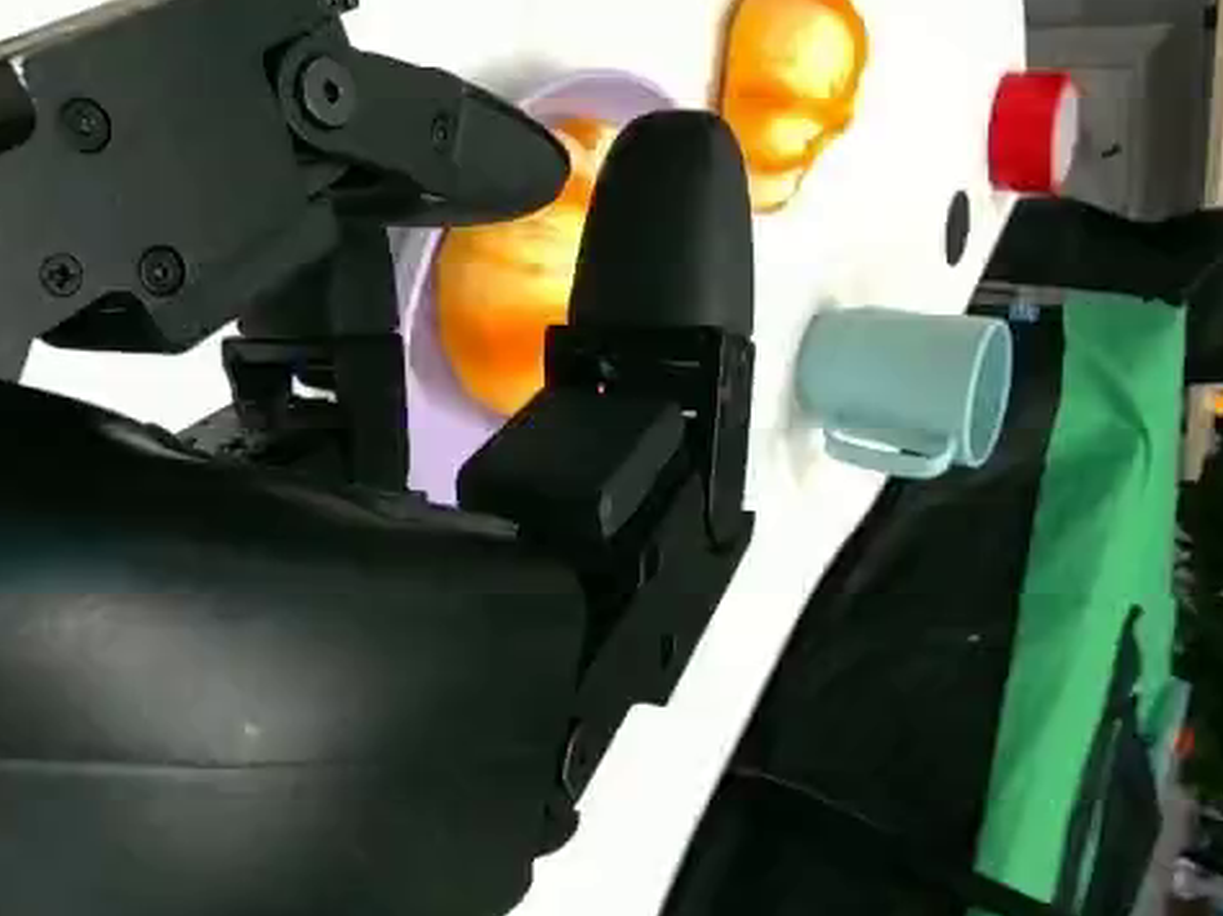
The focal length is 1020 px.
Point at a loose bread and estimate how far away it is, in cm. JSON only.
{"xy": [790, 76], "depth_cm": 42.5}
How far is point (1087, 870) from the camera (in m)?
1.073
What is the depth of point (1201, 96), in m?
1.982
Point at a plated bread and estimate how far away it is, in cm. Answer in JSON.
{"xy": [507, 279], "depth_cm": 29.3}
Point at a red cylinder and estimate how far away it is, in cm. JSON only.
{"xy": [1033, 130], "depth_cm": 77.2}
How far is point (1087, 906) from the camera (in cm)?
111.6
